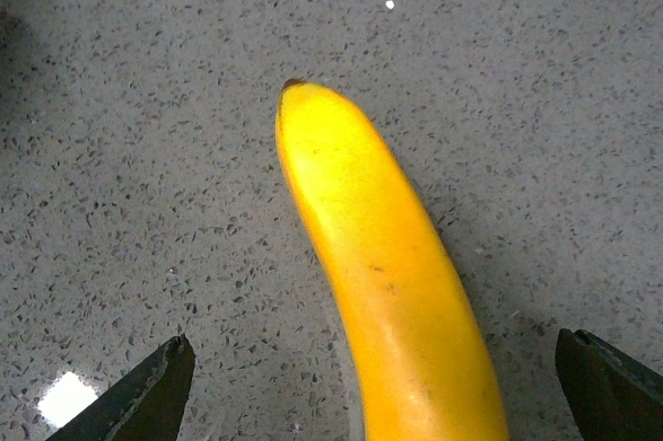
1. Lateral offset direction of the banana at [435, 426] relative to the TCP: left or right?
It's right for the banana at [435, 426].
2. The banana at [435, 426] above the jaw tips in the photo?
No.
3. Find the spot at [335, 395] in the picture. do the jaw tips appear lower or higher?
The jaw tips are higher in the picture.
